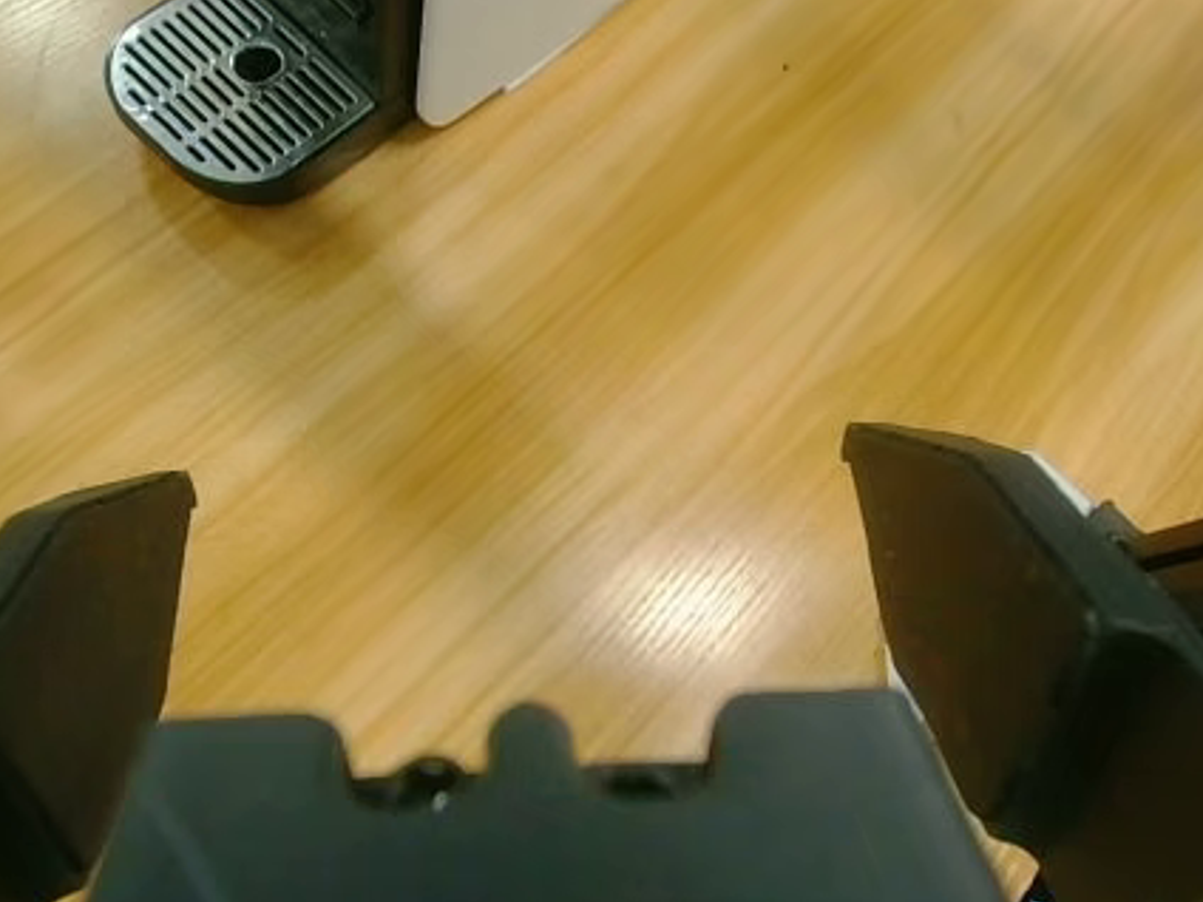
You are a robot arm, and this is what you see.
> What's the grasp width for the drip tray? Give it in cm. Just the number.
8.3
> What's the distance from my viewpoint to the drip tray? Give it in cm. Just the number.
31.6
